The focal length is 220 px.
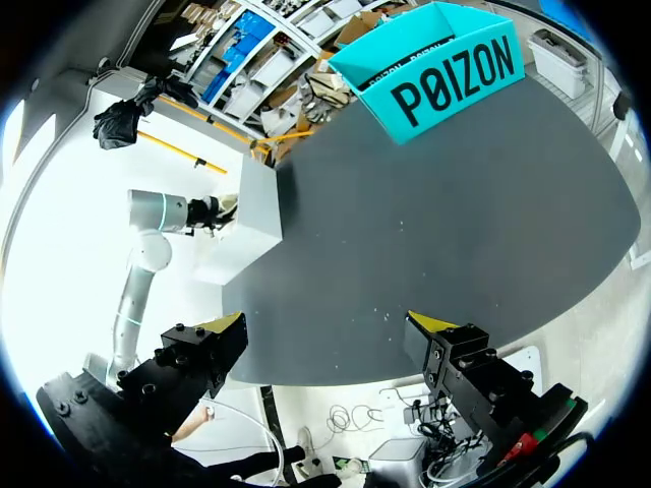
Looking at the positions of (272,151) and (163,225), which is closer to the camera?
(163,225)

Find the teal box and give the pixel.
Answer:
(437, 71)

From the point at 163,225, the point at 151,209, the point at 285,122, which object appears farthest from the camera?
the point at 285,122

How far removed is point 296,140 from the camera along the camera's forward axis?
2.084 m

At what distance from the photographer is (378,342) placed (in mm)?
324

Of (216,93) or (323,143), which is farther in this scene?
(216,93)

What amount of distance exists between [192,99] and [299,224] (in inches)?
76.94

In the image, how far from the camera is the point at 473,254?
0.866 feet

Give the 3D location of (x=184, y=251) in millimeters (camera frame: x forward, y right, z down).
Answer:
(1445, -1137, 81)

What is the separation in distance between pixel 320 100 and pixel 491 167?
1.690 meters

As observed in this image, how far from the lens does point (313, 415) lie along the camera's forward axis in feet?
3.898

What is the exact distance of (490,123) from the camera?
271mm

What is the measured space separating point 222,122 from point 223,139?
245 mm

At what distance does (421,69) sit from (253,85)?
2.152m

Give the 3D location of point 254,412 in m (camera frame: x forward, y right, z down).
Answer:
(1.438, -0.670, 1.586)

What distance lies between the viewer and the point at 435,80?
0.859ft

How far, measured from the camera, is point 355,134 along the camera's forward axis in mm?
501

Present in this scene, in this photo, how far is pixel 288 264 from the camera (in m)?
0.527
